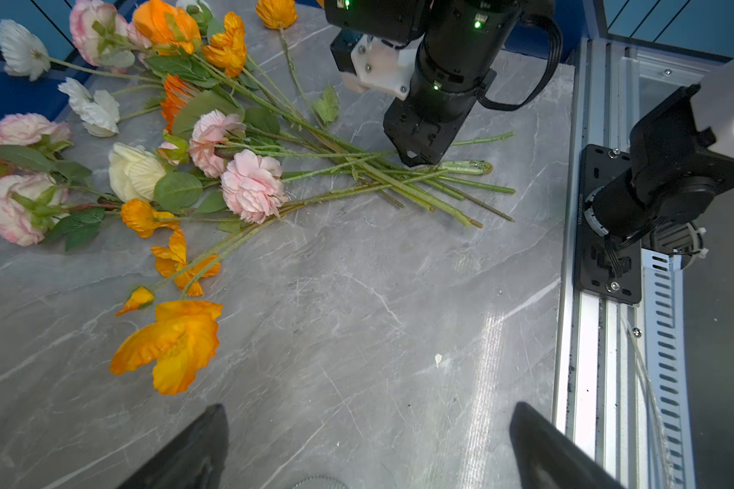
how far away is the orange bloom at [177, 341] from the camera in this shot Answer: Around 19.0 cm
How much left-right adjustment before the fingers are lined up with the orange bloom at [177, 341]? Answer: Left by 12.4 cm
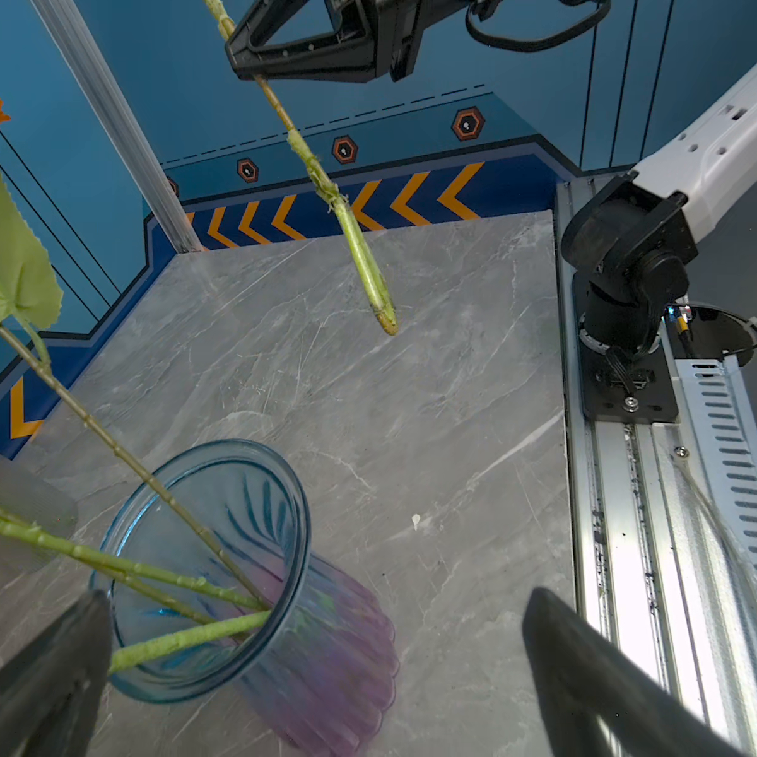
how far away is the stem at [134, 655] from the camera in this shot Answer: Around 15.9 cm
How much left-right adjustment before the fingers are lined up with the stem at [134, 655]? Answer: Left by 6.8 cm
